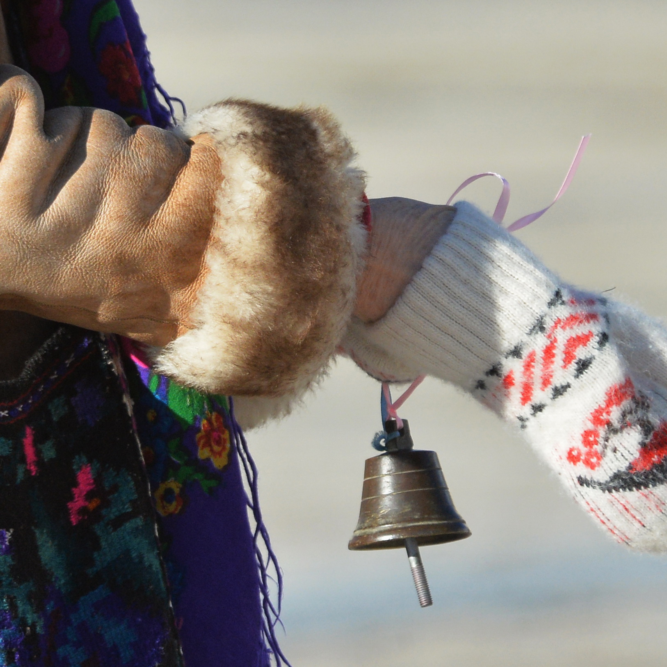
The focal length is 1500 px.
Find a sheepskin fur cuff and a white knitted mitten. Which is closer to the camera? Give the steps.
Sheepskin fur cuff: at (272, 253), depth ≈ 73.6 cm
White knitted mitten: at (563, 382), depth ≈ 81.9 cm
Comparison: 73.6 < 81.9
Closer: sheepskin fur cuff
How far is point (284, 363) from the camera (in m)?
0.760
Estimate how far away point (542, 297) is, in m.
0.821
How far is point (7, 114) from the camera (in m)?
0.720
